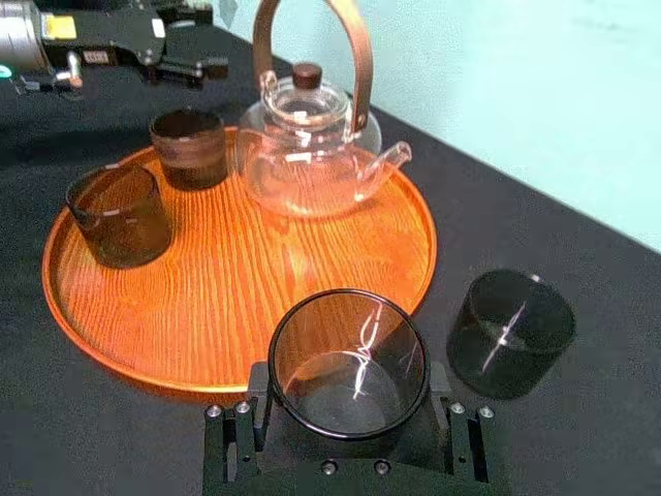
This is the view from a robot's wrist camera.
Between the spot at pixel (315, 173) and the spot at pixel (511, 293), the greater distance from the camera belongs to the spot at pixel (315, 173).
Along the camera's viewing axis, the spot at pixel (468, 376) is 27.3 cm out.
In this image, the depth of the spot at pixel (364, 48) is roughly 29.5 cm.
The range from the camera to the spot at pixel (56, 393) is 25.9 cm.
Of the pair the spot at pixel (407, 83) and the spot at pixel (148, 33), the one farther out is the spot at pixel (407, 83).
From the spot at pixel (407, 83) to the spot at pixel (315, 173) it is 26.2 cm.
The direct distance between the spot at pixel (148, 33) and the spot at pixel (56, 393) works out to 30.9 cm.
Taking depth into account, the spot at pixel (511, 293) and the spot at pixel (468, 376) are 6.6 cm apart.
